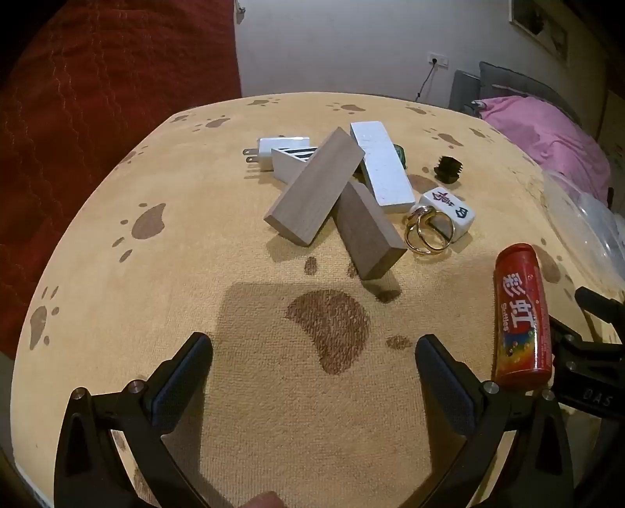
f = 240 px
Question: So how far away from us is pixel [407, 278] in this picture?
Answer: About 136 millimetres

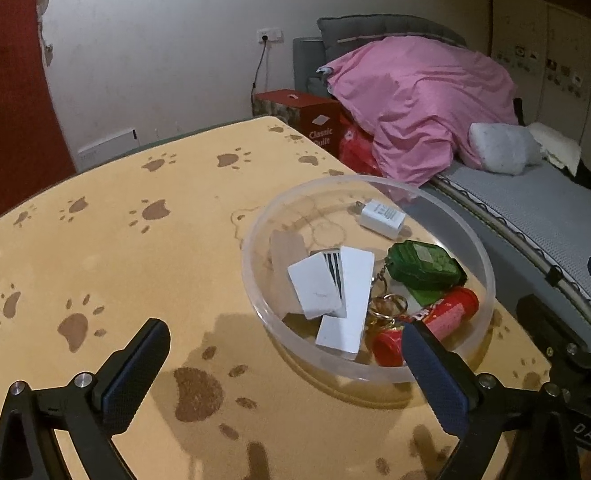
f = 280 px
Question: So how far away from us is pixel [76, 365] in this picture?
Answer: About 167 millimetres

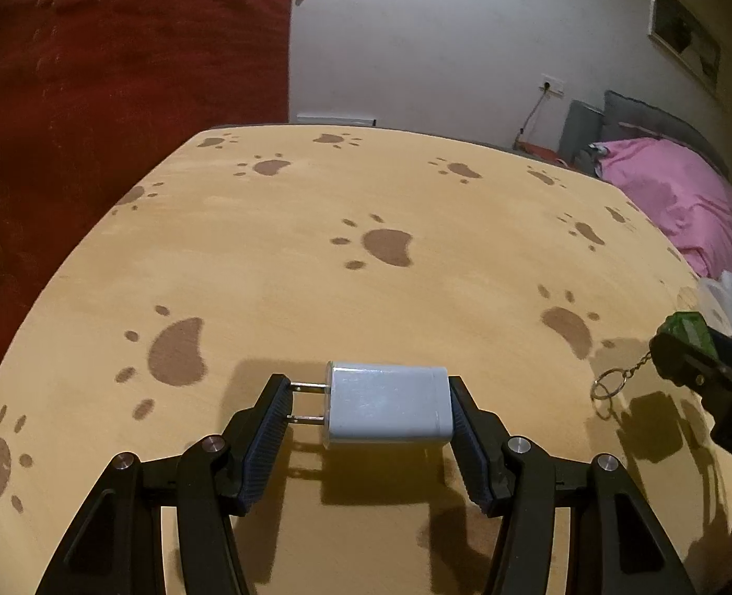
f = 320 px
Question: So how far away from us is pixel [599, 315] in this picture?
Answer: About 203 millimetres

